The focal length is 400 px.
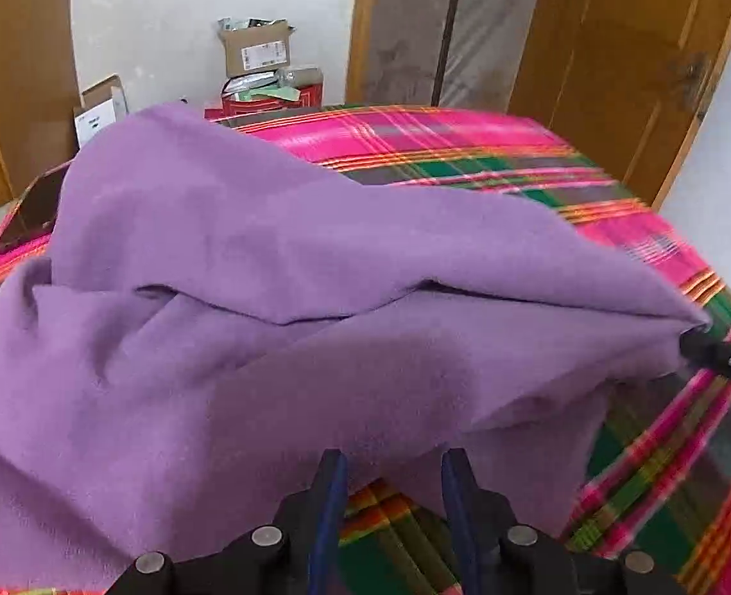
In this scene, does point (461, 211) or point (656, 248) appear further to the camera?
point (656, 248)

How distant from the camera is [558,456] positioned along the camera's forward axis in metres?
0.145

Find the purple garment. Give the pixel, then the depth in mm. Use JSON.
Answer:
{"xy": [246, 317], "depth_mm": 169}

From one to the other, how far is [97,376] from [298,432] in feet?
0.289

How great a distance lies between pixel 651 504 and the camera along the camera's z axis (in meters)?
0.144

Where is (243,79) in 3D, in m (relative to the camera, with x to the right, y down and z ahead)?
(-0.371, -0.664, 1.020)

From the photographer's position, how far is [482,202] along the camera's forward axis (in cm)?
23.3

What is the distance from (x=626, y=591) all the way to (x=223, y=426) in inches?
5.03

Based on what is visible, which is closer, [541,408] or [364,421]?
[364,421]

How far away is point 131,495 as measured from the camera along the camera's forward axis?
0.111 meters

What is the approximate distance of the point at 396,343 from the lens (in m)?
0.152

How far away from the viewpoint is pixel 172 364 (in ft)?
0.473

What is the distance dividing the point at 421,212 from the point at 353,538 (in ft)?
0.538

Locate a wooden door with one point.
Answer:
(624,35)

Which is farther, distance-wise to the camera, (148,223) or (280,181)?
(280,181)

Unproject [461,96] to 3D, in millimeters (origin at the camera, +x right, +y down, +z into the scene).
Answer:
(425, -960, 1647)

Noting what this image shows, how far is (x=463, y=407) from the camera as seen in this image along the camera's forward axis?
13.8 cm

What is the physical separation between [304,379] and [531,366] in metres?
0.088

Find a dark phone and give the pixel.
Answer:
(31, 209)

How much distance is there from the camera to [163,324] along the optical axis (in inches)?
6.22
